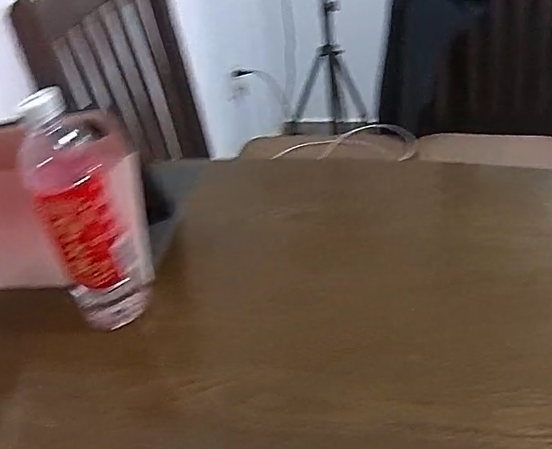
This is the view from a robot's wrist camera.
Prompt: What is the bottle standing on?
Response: The brown wooden table.

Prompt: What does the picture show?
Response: A slightly blurry view of a brown wooden table with a red-labelled plastic bottle on it, and chairs and a tripod behind.

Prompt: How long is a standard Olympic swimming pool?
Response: A standard Olympic swimming pool is 50 metres long.

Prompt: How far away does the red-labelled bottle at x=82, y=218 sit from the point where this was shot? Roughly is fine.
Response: The camera is 474mm from the red-labelled bottle at x=82, y=218.

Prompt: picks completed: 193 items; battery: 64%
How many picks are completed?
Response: 193 items have been picked.

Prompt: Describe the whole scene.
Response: A clear plastic bottle with a red label and white cap stands on the left of a brown wooden table, in front of a pinkish box-like object. Behind the table are dark wooden chairs, one with dark fabric over it, and a pale cable lies across a seat. A black tripod stands near a white wall with a plug in a socket.

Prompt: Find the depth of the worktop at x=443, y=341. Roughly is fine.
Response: Looks like 476mm.

